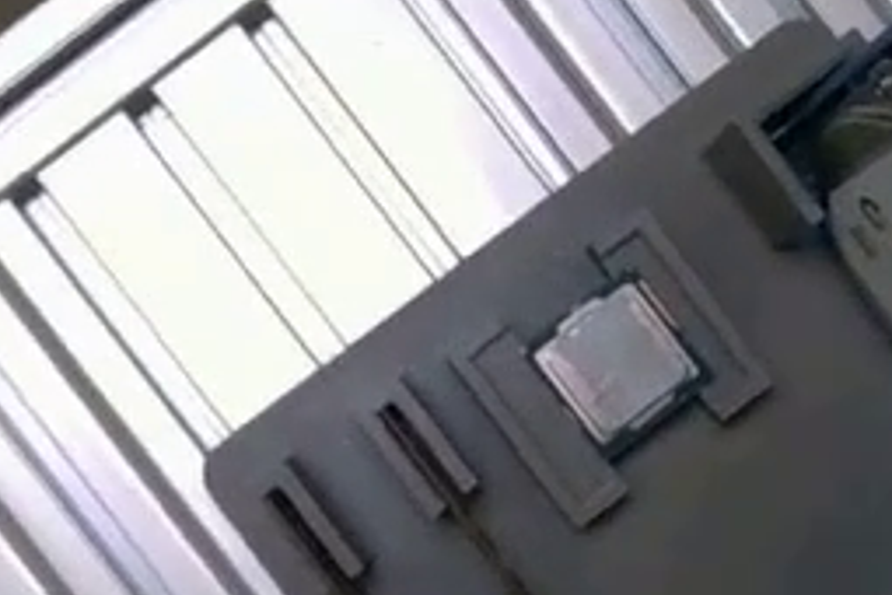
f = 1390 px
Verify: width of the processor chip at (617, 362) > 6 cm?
no

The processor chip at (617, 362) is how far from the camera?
35.7 cm

